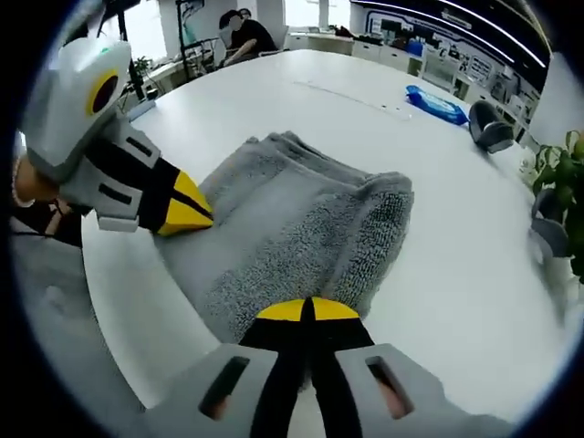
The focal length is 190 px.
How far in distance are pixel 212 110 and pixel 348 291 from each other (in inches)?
15.60

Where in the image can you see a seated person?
(246, 32)

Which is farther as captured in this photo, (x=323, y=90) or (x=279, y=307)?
(x=323, y=90)

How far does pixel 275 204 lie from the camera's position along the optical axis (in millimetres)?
154

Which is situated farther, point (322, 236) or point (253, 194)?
point (253, 194)

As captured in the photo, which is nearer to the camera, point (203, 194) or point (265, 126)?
point (203, 194)

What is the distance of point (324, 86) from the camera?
15.27 inches

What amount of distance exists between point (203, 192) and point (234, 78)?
513 mm

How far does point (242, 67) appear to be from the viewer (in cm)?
55.7

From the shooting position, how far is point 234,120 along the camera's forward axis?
0.288 meters

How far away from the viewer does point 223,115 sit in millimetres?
304

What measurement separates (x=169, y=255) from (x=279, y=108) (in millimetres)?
295

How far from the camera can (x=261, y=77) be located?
0.447m

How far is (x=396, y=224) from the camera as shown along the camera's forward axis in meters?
0.098

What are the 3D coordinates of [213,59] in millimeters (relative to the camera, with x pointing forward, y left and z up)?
(1514, 1016, 1758)

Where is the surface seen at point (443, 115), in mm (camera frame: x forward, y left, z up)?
(334, -344, 239)

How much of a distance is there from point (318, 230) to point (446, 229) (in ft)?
0.504

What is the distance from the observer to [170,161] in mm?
234
